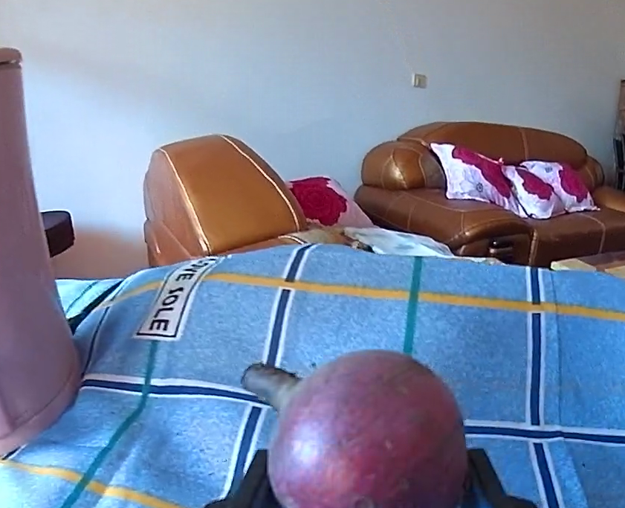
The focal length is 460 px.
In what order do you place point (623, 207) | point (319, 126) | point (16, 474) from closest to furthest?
point (16, 474), point (319, 126), point (623, 207)

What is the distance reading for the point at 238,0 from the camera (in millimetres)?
2120

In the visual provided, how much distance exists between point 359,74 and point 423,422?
2666 millimetres

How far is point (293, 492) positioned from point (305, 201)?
1841 millimetres

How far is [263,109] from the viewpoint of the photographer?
2.354 metres

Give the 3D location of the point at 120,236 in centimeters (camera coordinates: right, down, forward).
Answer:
(-99.6, -12.7, 221.8)

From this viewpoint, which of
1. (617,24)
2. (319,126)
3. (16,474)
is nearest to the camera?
(16,474)

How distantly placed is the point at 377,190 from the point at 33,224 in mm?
2358

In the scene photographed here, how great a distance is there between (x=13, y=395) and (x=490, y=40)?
3326mm

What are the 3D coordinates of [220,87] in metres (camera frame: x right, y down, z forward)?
(-0.486, -0.873, 2.225)

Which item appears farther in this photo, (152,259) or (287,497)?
(152,259)

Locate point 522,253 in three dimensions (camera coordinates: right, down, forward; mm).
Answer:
(984, -31, 1993)

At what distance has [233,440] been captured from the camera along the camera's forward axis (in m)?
0.218

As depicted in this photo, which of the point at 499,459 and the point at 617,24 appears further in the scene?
the point at 617,24

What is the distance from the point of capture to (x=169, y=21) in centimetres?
201.6

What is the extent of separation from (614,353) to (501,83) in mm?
3185

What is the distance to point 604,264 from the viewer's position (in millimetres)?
1430

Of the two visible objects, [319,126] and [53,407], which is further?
[319,126]

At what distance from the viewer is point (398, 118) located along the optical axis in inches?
105.59

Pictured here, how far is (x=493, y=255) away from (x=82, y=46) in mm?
2207

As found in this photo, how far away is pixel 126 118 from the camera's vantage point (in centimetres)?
207.5

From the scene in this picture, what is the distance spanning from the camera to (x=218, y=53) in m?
2.167

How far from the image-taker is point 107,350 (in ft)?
0.947
